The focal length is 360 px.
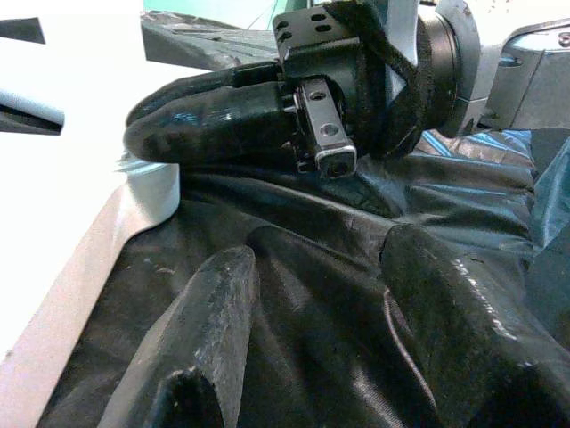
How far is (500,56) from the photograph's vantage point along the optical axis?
0.132 meters

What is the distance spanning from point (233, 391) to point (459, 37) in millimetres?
137

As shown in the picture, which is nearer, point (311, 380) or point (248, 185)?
point (311, 380)

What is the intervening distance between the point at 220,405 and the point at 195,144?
96 mm

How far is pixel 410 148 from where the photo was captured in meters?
0.143

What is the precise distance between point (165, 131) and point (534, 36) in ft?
0.448

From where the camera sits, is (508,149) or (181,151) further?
(508,149)

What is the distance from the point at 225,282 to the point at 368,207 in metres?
0.131

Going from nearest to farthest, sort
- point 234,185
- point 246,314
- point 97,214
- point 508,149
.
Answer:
point 246,314 < point 97,214 < point 234,185 < point 508,149

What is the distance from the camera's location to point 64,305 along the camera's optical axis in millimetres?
103

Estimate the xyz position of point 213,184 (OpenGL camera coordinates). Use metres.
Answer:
(-0.040, 0.016, -0.190)

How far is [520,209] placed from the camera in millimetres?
217

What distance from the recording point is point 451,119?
0.145m

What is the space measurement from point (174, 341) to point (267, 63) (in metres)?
0.121

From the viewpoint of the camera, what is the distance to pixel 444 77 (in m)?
0.134

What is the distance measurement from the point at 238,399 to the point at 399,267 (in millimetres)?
53

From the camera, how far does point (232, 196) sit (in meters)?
0.185

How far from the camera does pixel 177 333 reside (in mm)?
62

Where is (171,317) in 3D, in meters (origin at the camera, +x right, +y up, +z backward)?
(-0.021, -0.019, -0.066)

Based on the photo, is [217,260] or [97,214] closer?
[217,260]

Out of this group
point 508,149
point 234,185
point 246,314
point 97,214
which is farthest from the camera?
point 508,149

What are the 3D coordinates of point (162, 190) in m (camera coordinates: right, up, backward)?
(-0.055, 0.010, -0.156)

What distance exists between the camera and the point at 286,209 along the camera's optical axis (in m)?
0.178
